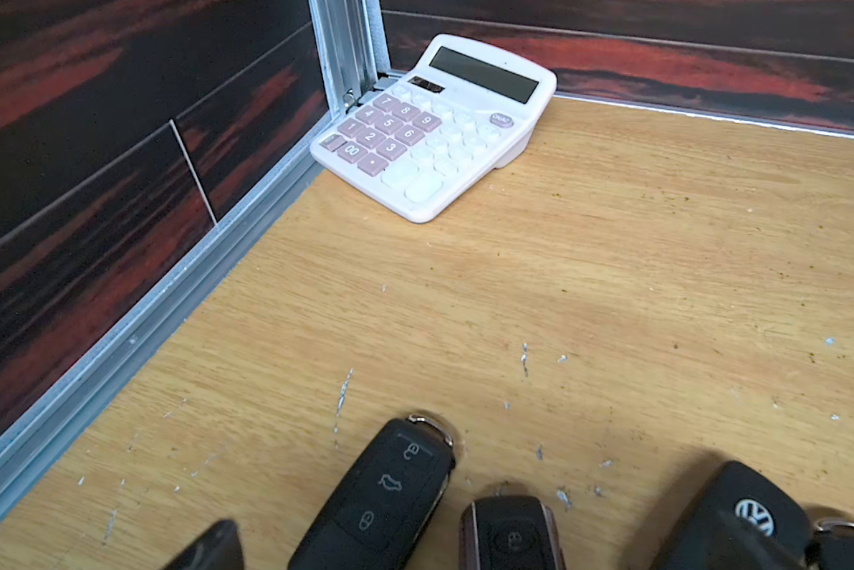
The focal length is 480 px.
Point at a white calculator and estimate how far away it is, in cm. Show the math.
Location: (450, 120)
Edge pixels: (363, 192), (522, 57)
Span in the image = sqrt((522 - 363)**2 + (192 - 57)**2) = 209 px
Real span ~ 14.7 cm
Depth = focal length * real span / span in the image = 480 * 14.7 / 209 = 33.8 cm
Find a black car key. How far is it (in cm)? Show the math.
Location: (360, 541)
Edge pixels: (334, 489), (417, 542)
Span in the image = sqrt((417 - 334)**2 + (542 - 489)**2) = 98 px
Real span ~ 3.5 cm
Depth = focal length * real span / span in the image = 480 * 3.5 / 98 = 17.1 cm
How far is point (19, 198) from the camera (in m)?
0.25
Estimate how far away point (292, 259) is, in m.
0.29
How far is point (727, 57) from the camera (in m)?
0.38
